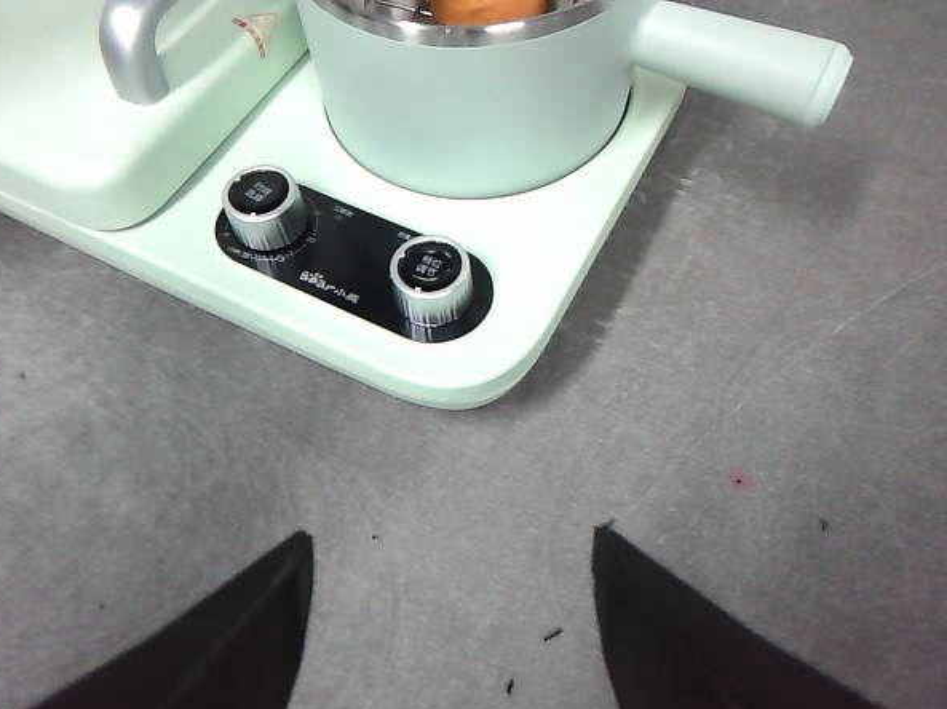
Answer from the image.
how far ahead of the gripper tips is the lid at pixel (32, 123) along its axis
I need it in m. 0.239
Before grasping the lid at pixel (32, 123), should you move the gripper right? No.
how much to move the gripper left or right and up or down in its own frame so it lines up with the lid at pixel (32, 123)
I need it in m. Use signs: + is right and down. (-0.186, -0.062)
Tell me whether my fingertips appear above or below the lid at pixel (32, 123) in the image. Below.
